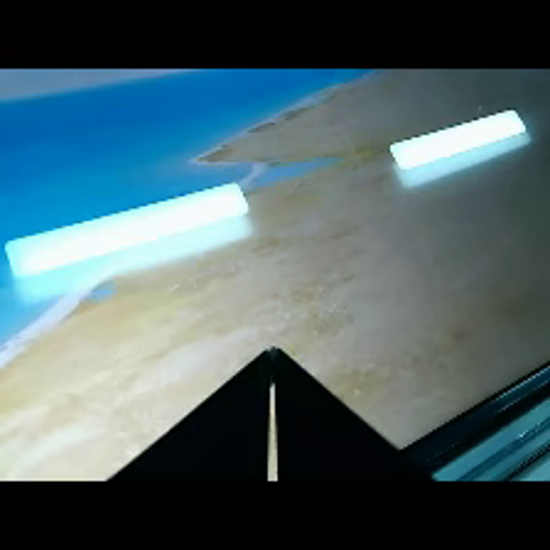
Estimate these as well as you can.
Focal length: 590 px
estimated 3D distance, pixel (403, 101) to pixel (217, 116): 9.2 inches.
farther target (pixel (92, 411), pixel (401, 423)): Pixel (401, 423).
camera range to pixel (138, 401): 18.4 inches.
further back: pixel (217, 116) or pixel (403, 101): Pixel (403, 101).
